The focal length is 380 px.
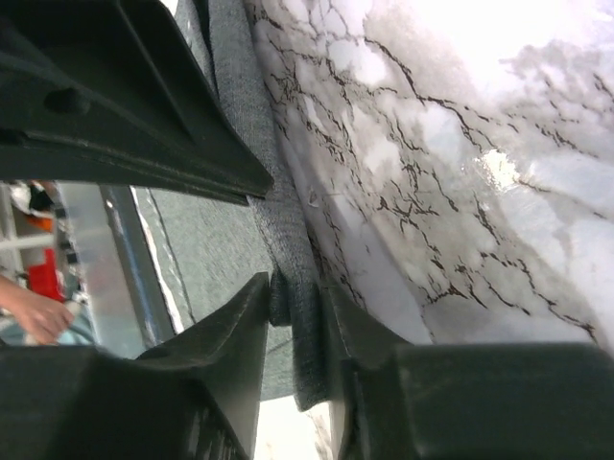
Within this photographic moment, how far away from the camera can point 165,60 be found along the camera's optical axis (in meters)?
0.135

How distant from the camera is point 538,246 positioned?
0.107 m

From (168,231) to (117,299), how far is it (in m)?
0.309

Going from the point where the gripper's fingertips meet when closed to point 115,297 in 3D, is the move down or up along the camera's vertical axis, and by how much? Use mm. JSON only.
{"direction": "down", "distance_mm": 84}

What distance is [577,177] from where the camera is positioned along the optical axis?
9.7 cm

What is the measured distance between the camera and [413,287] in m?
0.144

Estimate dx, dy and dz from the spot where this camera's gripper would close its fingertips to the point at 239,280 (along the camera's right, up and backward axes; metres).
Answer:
(-0.040, -0.012, -0.100)

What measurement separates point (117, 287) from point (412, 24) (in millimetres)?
565

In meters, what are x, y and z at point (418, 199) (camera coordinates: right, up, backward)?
(0.039, 0.012, -0.136)

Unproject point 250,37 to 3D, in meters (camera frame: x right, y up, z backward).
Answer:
(-0.031, 0.103, -0.198)

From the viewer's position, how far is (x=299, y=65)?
6.78 inches

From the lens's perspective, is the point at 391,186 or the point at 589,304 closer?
the point at 589,304

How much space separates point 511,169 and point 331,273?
9.4 cm

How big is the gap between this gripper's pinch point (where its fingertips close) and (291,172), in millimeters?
65

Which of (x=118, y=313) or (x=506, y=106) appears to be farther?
(x=118, y=313)

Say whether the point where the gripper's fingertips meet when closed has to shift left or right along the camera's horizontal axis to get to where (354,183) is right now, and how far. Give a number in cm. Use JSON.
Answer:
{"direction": "right", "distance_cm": 2.5}

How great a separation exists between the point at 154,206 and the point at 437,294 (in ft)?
0.987

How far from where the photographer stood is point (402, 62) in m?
0.131

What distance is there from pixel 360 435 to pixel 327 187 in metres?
0.123

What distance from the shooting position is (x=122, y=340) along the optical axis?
60.9 cm

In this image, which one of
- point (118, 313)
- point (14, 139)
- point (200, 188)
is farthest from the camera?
point (118, 313)

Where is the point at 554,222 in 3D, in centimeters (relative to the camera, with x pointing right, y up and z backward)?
(6.8, 0.3, -10.3)

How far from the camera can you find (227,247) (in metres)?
0.255

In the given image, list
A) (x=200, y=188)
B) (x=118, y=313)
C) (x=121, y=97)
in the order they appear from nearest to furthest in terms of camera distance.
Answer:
(x=121, y=97) < (x=200, y=188) < (x=118, y=313)

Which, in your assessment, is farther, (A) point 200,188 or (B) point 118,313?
(B) point 118,313

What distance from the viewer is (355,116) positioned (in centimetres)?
15.2

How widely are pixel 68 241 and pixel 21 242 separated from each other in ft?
4.123
